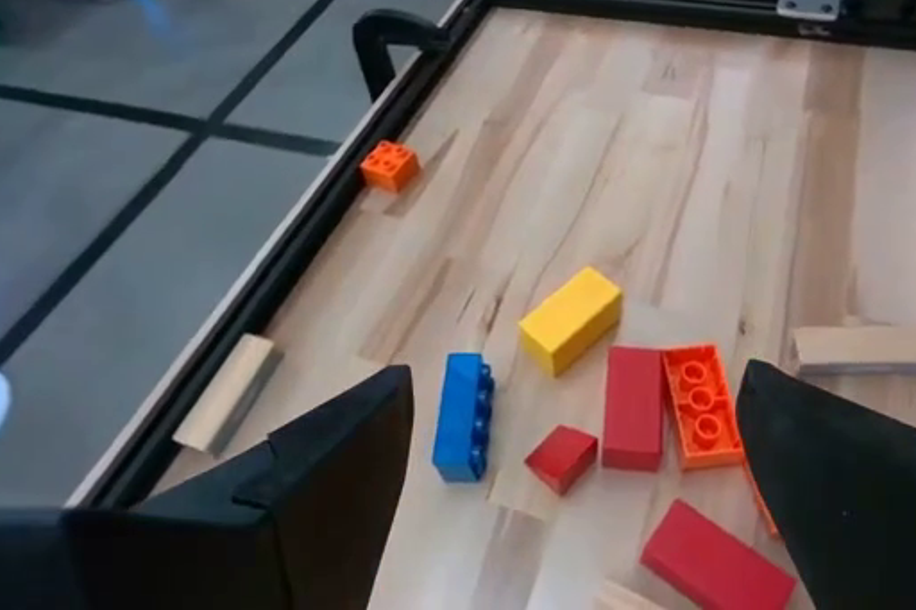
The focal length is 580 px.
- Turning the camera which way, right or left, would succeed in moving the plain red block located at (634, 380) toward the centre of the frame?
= right
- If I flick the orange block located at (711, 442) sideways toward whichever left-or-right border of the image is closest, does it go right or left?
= right
